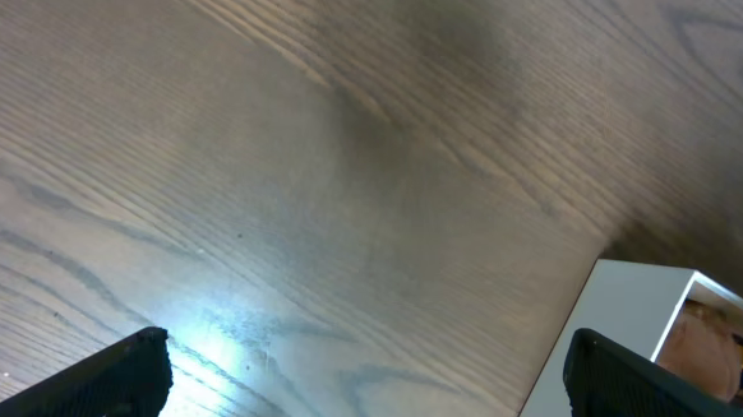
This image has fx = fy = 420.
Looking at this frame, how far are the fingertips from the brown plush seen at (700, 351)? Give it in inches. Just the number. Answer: 13.5
